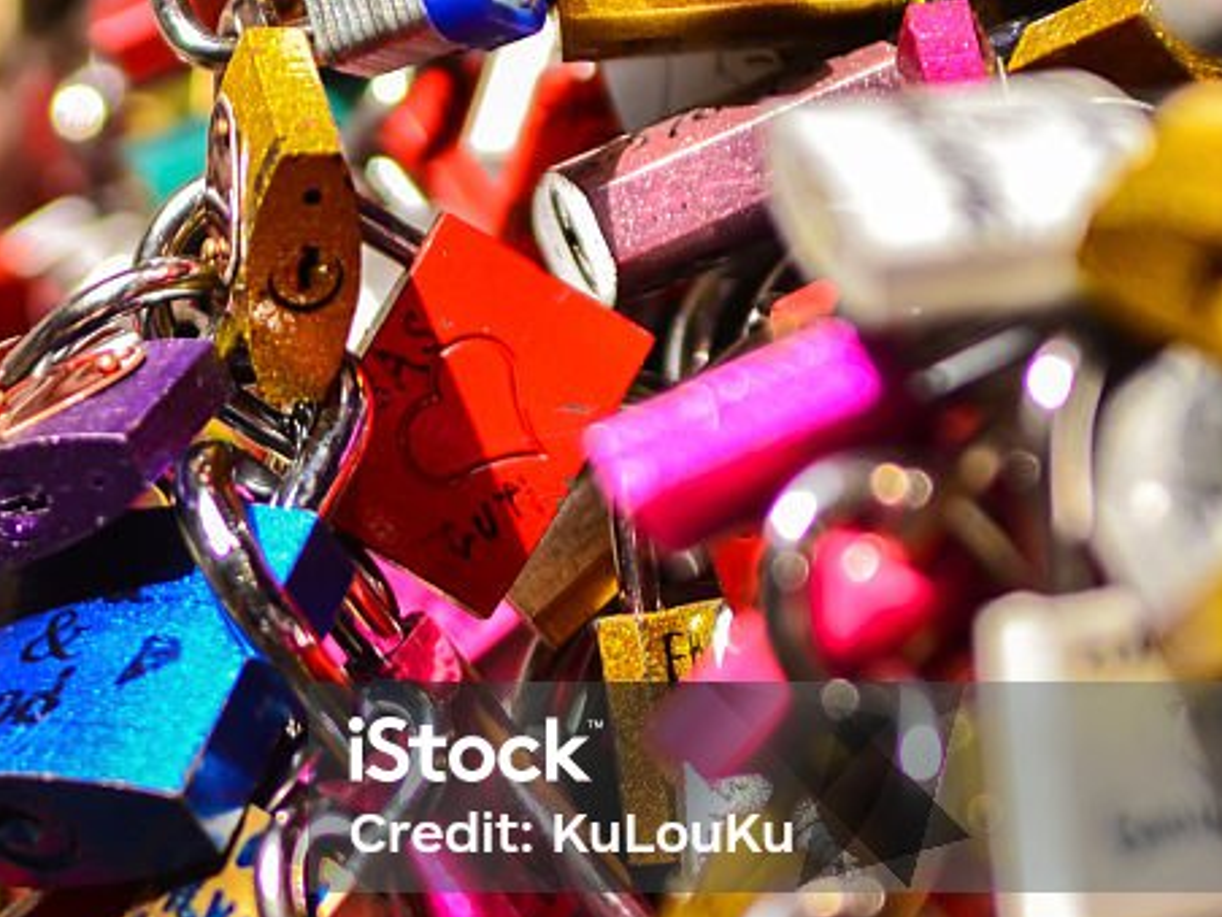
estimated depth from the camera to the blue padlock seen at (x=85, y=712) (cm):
38.5
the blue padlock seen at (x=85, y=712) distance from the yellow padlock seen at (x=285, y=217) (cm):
5.5
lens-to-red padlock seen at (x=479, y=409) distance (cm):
40.5
